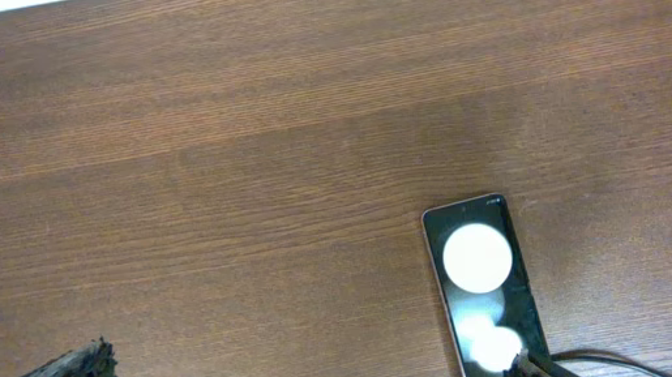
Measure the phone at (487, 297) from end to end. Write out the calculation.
True size ≈ 13.8 cm
Opposite edges: (462, 202), (506, 368)
Apparent size = √((506 − 462)² + (368 − 202)²) = 172 px
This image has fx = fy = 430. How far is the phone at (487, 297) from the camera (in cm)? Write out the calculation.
Distance from the camera = focal length × true size ÷ apparent size = 430 × 13.8 ÷ 172 = 34.5 cm
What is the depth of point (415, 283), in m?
0.353
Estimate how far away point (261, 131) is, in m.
0.360
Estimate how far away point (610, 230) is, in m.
0.354
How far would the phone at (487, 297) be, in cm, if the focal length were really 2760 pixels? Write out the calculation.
Distance from the camera = focal length × true size ÷ apparent size = 2760 × 13.8 ÷ 172 = 221.4 cm
